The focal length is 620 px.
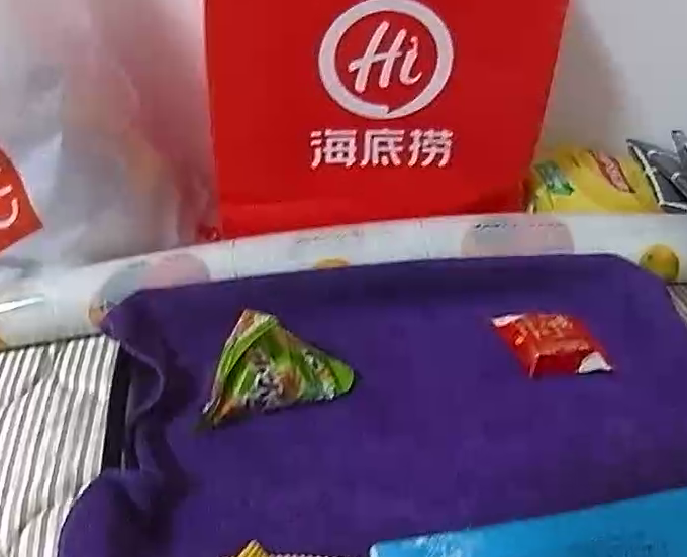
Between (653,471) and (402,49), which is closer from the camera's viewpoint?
(653,471)

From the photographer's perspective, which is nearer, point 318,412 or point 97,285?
point 318,412

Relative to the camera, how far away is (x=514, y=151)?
0.427 metres

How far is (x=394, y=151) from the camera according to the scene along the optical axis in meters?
0.421

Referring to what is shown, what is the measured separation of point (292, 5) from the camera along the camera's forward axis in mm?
359

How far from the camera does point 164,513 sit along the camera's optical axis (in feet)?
0.878

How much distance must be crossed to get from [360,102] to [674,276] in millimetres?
268

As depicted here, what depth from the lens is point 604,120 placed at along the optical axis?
1.779 feet

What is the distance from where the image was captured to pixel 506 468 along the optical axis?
0.958 ft

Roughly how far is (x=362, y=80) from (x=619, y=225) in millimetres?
214

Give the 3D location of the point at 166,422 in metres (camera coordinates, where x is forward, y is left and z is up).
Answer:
(0.320, 0.097, -0.073)

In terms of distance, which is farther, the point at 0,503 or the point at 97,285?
the point at 97,285

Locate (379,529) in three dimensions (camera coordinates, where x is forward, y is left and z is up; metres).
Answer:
(0.266, -0.015, -0.113)

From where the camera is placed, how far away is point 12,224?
1.193ft

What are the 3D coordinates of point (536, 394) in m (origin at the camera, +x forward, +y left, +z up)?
(0.334, -0.108, -0.064)

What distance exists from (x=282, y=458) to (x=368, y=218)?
0.201 m

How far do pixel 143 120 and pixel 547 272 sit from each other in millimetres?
299

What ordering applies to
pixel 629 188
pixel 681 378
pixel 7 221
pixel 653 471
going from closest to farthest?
pixel 653 471 < pixel 681 378 < pixel 7 221 < pixel 629 188

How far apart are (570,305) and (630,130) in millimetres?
257

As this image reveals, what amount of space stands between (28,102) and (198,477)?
0.775 ft

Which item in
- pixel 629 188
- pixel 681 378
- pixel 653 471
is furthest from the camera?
pixel 629 188

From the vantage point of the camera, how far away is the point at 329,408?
0.330m

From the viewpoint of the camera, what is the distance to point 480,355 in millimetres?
360
